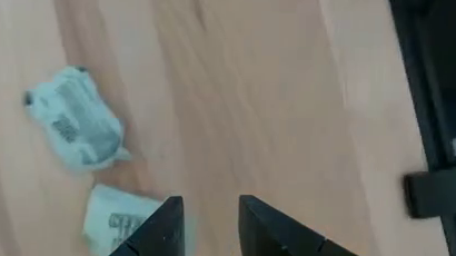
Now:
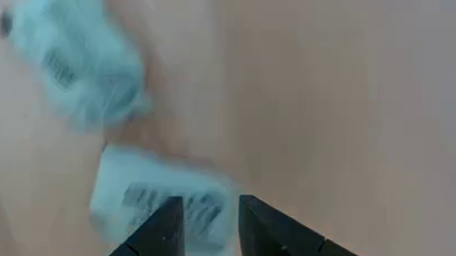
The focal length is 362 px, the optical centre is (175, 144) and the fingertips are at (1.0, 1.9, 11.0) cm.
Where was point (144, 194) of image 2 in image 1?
[122, 220]
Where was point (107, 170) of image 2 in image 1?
[95, 202]
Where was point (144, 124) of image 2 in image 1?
[123, 168]
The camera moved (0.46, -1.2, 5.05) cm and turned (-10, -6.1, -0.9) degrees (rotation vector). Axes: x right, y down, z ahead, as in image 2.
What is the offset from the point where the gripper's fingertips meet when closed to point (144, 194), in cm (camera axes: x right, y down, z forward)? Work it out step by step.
Match in image 1: (122, 220)
Lens distortion: small
Corrected for the turn = (122, 220) rotated by (10, 6.1, 0.9) degrees = (161, 155)
Parallax in y = 155 - 194 = -39 px
Pixels from centre = 155 - 144 = 11 px
Depth = (focal length * move down - pixels from centre * move ahead) / parallax = (362 * (-1.2) - 11 * 5.05) / (-39) = (-434.4 - 55.55) / (-39) = -489.95 / (-39) = 12.6 cm
Right of the camera = (x - centre x) * depth / focal length = (144 - 175) * 12.6 / 362 = -1.1 cm
Down from the camera = (y - centre y) * depth / focal length = (194 - 144) * 12.6 / 362 = 1.7 cm
Offset = (right, down, depth) - fingertips = (-1.1, 1.7, 12.6) - (1.0, 1.9, 11.0) = (-2.1, -0.2, 1.6) cm
Between the fingers? no
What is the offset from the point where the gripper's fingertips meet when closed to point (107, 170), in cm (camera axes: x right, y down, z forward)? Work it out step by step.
Match in image 1: (95, 202)
Lens distortion: small
Corrected for the turn = (95, 202) rotated by (10, 6.1, 0.9) degrees = (135, 137)
Parallax in y = 137 - 170 = -33 px
Pixels from centre = 137 - 144 = -7 px
Depth = (focal length * move down - pixels from centre * move ahead) / parallax = (362 * (-1.2) - (-7) * 5.05) / (-33) = (-434.4 - (-35.35)) / (-33) = -399.05 / (-33) = 12.1 cm
Right of the camera = (x - centre x) * depth / focal length = (107 - 175) * 12.1 / 362 = -2.3 cm
Down from the camera = (y - centre y) * depth / focal length = (170 - 144) * 12.1 / 362 = 0.9 cm
Offset = (right, down, depth) - fingertips = (-2.3, 0.9, 12.1) - (1.0, 1.9, 11.0) = (-3.3, -1.0, 1.1) cm
Between the fingers? maybe
